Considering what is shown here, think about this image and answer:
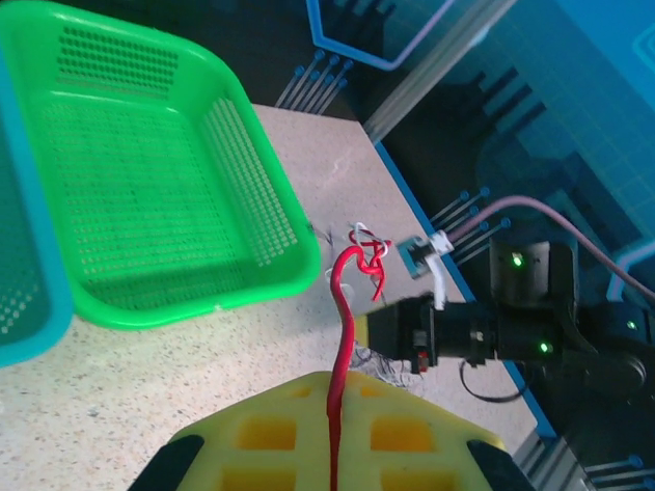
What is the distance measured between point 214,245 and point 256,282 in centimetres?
7.0

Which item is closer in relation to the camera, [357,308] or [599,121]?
[357,308]

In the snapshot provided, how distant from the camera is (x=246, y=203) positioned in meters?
0.52

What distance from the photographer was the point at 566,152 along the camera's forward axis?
685mm

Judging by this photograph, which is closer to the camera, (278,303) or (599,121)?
(278,303)

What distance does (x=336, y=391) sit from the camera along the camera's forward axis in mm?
78

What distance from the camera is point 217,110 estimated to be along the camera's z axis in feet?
1.81

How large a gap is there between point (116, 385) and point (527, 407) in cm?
67.3

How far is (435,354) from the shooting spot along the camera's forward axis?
38.6cm

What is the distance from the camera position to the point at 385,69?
0.80 meters

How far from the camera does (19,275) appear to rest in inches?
11.64

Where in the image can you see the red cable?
(345,339)

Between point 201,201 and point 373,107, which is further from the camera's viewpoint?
point 373,107

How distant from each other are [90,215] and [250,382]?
9.65 inches

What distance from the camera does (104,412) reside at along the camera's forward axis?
1.124ft

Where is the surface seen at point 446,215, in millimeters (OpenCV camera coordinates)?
(253, -64, 855)

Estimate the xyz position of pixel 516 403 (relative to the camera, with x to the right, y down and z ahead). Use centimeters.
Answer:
(33.1, 27.7, 70.1)

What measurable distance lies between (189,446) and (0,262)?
34.8 centimetres
